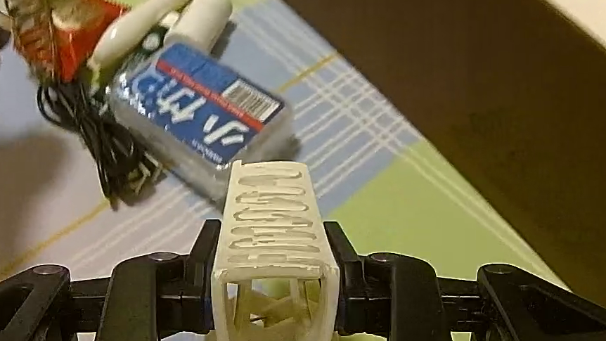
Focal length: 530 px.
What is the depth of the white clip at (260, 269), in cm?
10.1
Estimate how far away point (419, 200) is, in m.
0.245
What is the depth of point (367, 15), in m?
0.264
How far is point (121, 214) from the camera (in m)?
0.245
